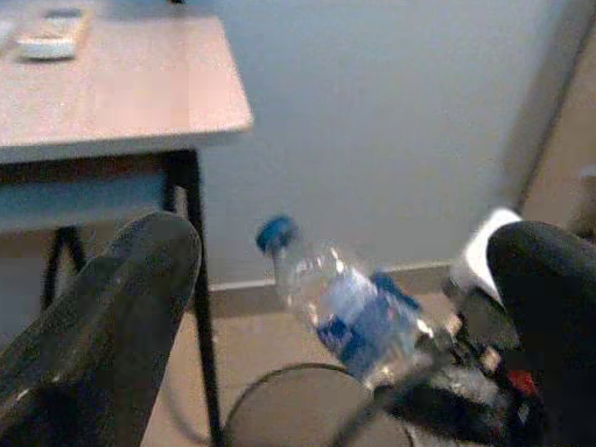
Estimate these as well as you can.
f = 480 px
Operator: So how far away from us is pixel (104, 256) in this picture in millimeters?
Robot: ~80 mm
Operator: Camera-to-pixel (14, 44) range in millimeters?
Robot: ~477 mm
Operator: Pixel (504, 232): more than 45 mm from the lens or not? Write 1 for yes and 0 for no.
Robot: 1
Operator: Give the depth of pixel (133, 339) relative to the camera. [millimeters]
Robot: ~71 mm
